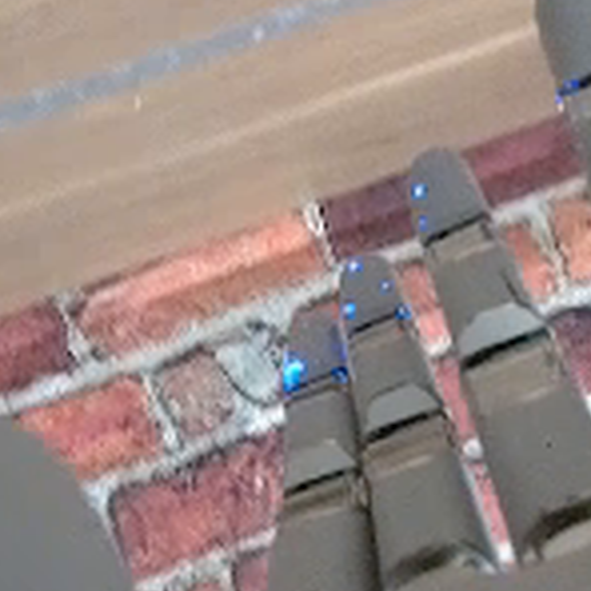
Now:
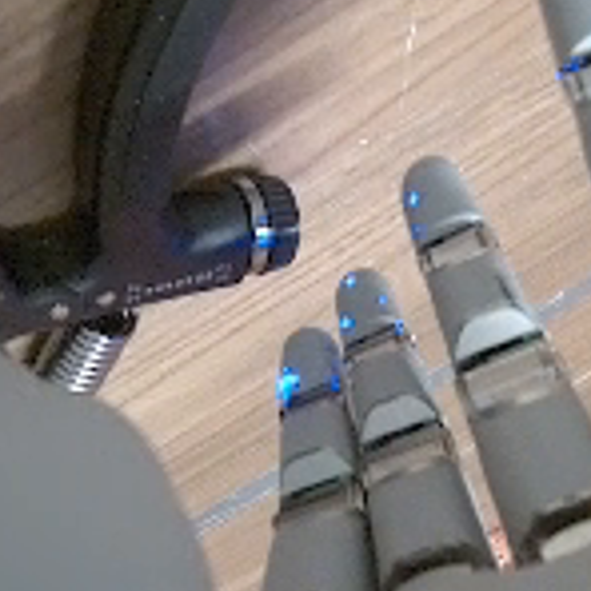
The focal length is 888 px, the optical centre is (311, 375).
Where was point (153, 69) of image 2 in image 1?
out of view
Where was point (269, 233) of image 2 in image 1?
out of view
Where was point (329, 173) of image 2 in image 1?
out of view
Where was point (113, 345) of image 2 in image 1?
out of view
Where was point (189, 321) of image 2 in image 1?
out of view
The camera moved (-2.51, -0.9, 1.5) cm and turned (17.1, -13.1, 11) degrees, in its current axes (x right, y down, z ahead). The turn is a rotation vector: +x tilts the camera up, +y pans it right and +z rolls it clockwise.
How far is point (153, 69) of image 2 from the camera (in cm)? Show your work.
Same point in image 1: out of view, so can't triangulate
Depth ~ 16.7 cm
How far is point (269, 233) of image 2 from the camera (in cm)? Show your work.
Same point in image 1: out of view, so can't triangulate
Depth ~ 22.1 cm
